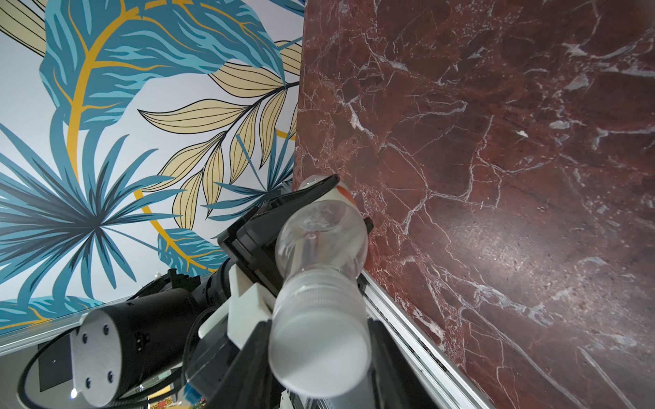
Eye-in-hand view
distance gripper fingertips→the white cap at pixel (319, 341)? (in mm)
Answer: Approx. 17 mm.
